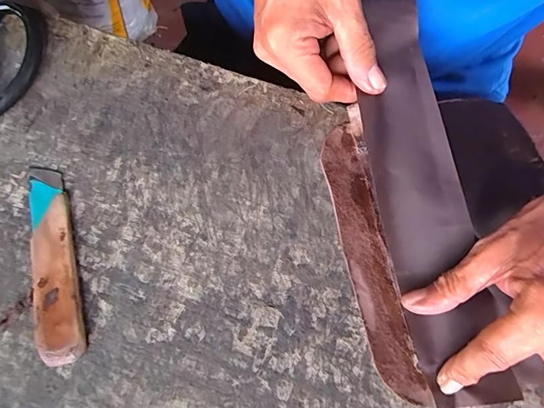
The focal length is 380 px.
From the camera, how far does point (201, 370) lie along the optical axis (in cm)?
23.8

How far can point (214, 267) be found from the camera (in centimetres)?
25.4

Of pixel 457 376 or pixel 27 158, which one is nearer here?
pixel 457 376

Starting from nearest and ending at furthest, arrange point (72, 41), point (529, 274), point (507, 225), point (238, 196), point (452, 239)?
point (529, 274) < point (507, 225) < point (452, 239) < point (238, 196) < point (72, 41)

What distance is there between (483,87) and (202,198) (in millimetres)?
320

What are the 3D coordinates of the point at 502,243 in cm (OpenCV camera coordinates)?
(12.7, 2.2, 20.9)

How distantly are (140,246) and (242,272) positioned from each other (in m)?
0.071

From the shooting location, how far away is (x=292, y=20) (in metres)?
0.226

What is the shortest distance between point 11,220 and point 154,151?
4.23 inches

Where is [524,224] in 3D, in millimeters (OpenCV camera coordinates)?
(136, 11, 206)

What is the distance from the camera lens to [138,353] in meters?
0.241

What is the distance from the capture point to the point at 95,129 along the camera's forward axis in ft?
0.909

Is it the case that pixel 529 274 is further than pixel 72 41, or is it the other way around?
pixel 72 41

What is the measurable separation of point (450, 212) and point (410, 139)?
0.054 metres

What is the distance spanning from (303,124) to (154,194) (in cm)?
11.8

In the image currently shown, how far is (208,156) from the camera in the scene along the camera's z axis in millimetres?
272

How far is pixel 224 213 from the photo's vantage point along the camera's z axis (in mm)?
262

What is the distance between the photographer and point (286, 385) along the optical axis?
0.771 ft

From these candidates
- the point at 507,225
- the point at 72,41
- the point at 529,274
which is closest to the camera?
the point at 529,274

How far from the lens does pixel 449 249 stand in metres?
0.237

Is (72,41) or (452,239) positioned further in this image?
(72,41)

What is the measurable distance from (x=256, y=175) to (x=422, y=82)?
128 mm

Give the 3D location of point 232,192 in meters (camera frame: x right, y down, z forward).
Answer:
(-0.027, -0.008, 0.266)
